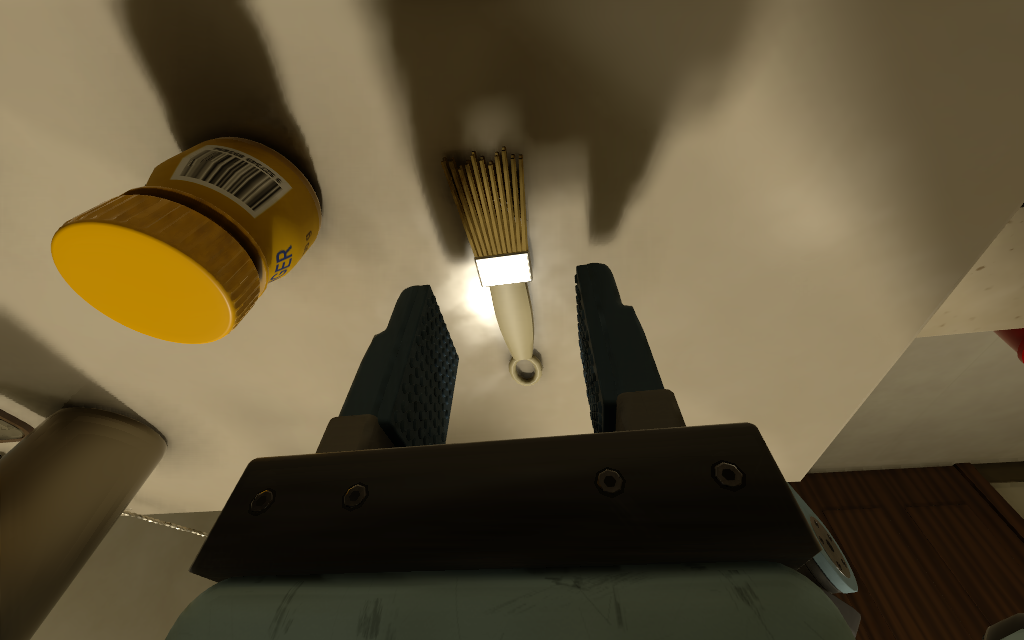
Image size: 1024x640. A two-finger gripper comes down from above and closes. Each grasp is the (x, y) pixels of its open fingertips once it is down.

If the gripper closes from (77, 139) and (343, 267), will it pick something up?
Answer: Yes

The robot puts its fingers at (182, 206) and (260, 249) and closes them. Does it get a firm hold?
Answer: No

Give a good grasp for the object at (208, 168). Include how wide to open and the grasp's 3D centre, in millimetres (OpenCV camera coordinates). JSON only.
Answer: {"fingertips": [[108, 138], [307, 297]], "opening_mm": 63, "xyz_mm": [-90, -28, 115]}

